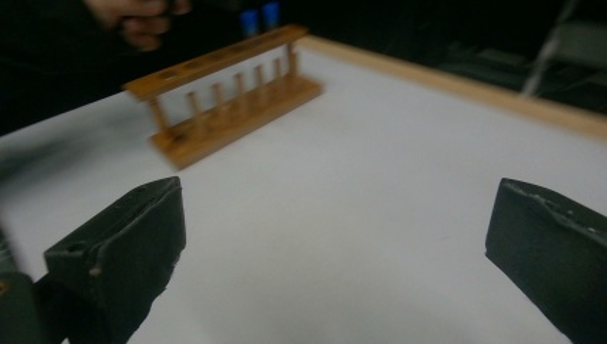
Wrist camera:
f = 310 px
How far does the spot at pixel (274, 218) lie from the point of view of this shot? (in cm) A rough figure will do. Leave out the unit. 29
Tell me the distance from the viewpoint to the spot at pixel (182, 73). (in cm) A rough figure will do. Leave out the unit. 34
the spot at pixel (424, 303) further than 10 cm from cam Yes
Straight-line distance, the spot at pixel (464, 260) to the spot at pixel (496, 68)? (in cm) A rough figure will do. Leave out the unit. 203
